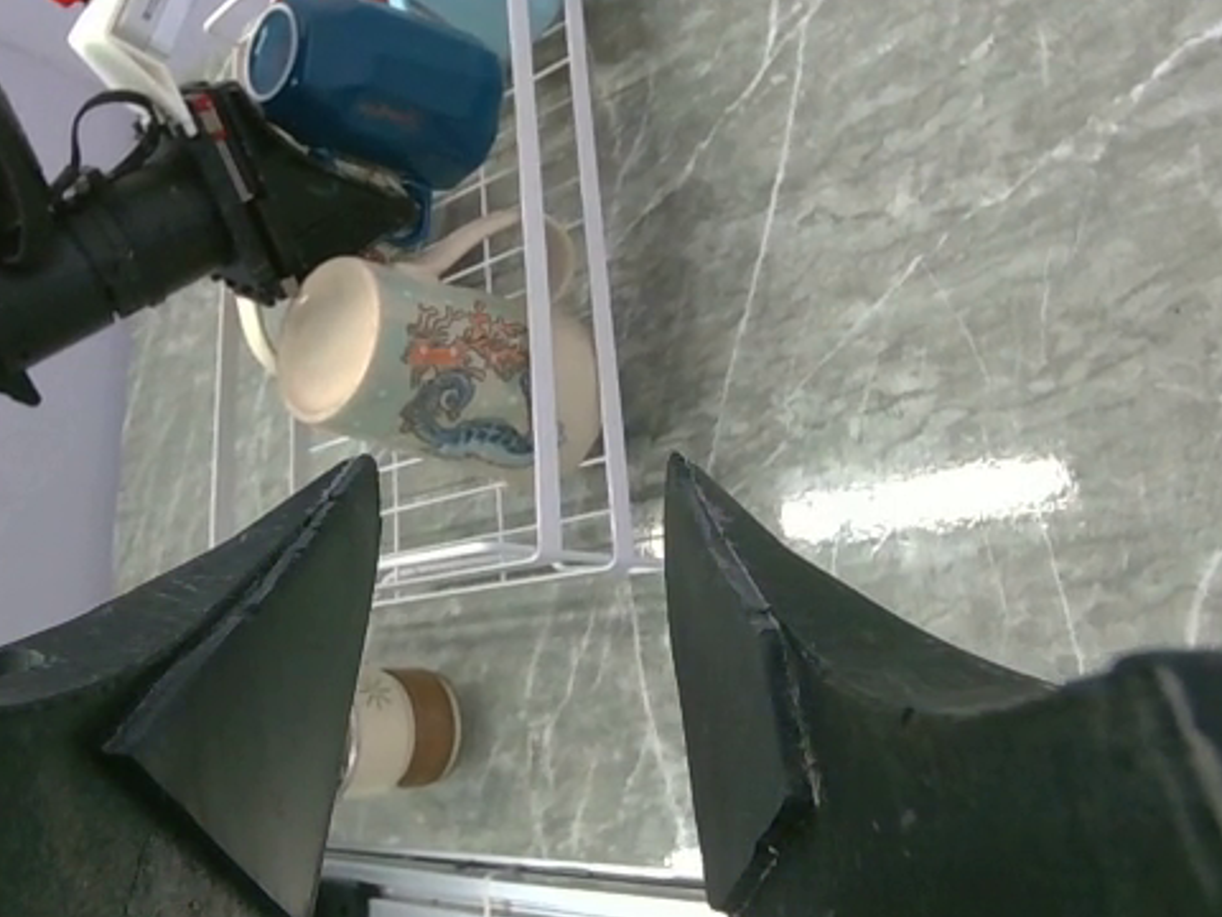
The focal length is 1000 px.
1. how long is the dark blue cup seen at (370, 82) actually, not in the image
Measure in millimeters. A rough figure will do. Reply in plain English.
Looks like 129 millimetres.
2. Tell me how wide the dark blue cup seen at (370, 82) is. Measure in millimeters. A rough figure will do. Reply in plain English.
Looks like 78 millimetres.
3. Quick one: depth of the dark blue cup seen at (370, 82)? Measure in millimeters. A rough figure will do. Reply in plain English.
Roughly 468 millimetres.
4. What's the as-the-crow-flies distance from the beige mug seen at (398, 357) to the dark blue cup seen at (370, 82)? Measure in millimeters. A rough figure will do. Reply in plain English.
My estimate is 142 millimetres.
